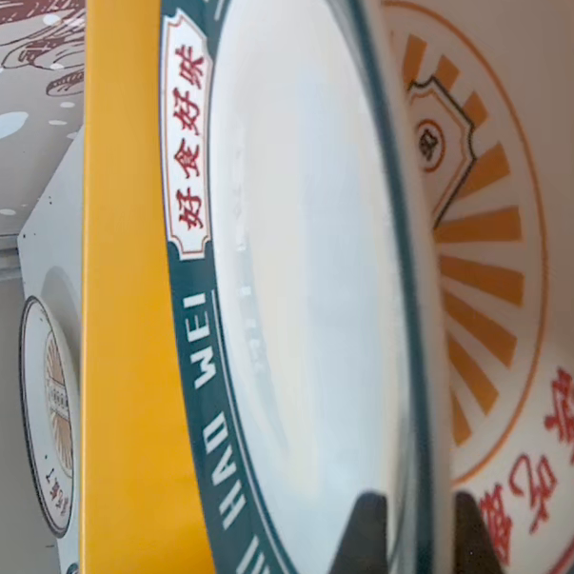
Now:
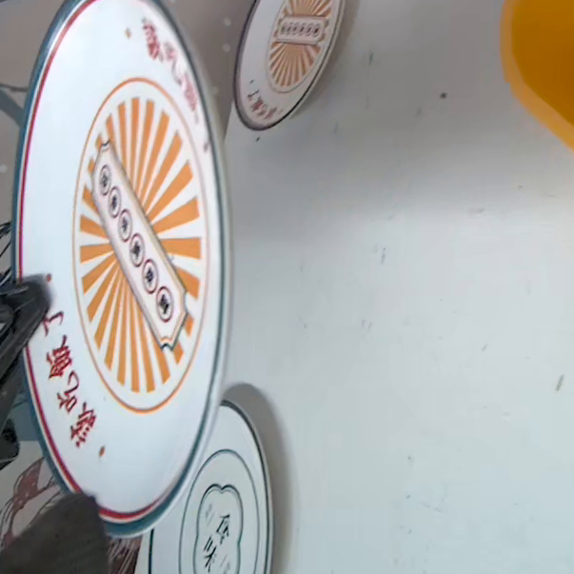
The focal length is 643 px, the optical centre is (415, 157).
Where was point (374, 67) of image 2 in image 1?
hidden
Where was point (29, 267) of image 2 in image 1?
out of view
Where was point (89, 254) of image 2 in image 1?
out of view
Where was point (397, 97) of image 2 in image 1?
hidden
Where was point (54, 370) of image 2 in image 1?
out of view
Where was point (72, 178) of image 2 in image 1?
out of view
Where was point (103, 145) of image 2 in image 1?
out of view
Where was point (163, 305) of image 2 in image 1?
out of view
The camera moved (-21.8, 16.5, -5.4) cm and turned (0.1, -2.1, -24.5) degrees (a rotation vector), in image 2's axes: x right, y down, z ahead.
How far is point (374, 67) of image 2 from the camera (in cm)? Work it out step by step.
In image 1: hidden, so can't triangulate
Estimated depth ≈ 50.4 cm
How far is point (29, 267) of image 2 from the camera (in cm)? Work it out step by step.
In image 1: out of view, so can't triangulate
Estimated depth ≈ 28.3 cm
